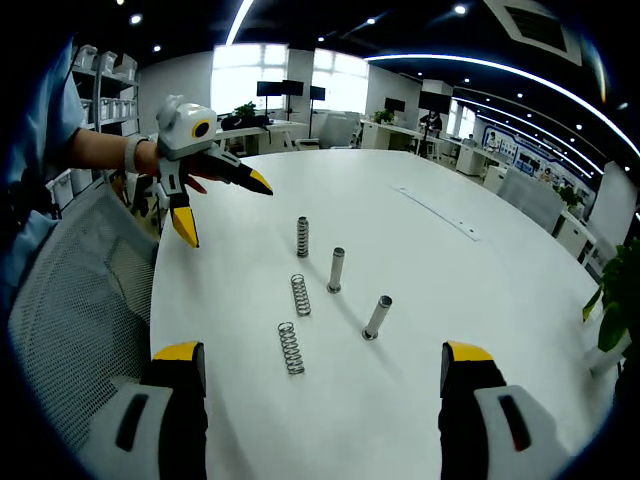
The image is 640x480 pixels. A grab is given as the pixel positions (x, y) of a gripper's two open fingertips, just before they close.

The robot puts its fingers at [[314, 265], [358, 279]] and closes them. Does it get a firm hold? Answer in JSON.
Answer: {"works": true}

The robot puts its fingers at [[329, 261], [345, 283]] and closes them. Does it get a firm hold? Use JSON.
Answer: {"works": true}

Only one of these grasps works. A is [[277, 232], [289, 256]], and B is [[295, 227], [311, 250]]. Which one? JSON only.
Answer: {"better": "B", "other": "misses"}

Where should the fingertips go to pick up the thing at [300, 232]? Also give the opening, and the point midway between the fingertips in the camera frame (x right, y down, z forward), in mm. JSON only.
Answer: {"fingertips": [[290, 238], [315, 238]], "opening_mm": 35, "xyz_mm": [-28, -13, 286]}

